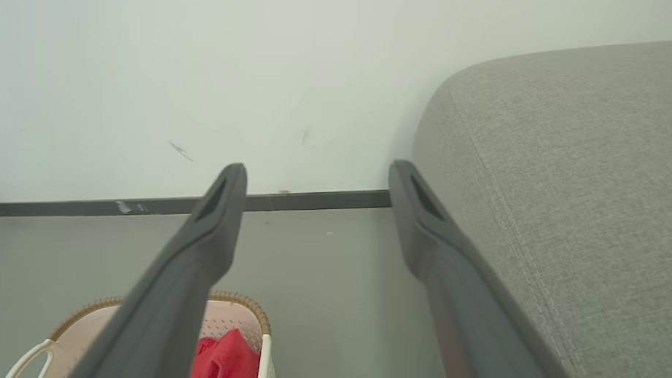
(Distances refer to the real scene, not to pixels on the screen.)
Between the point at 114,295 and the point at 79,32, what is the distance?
45.0 cm

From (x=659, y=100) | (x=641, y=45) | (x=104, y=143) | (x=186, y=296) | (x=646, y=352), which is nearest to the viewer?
(x=186, y=296)

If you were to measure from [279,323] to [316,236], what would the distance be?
171 millimetres

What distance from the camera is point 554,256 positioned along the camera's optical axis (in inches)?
9.31

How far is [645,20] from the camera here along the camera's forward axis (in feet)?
1.496

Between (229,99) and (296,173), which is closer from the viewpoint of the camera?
(229,99)

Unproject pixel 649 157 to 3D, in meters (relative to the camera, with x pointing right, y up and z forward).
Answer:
(0.211, 0.022, 0.258)

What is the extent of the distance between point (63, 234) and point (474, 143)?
0.851m

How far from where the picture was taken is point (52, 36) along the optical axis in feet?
1.672

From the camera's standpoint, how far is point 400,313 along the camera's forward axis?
56.0 cm

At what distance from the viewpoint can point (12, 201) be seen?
78.1cm

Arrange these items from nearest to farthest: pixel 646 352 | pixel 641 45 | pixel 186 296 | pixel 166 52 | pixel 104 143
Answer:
pixel 186 296 → pixel 646 352 → pixel 641 45 → pixel 166 52 → pixel 104 143

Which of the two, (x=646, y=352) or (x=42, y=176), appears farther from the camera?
(x=42, y=176)

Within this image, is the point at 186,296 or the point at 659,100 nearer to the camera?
the point at 186,296

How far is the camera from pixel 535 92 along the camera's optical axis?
0.344 metres

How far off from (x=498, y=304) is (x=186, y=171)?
2.289 ft

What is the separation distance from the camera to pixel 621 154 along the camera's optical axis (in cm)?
26.5

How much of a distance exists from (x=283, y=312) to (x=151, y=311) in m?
0.546

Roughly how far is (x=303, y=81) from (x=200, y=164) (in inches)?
10.84

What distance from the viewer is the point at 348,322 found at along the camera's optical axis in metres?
0.558

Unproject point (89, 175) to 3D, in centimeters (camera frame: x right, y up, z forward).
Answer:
(-51.8, 2.7, 71.0)

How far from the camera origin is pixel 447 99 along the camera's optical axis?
1.323ft

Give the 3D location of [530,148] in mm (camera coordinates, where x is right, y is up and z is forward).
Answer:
(153, 32, 296)
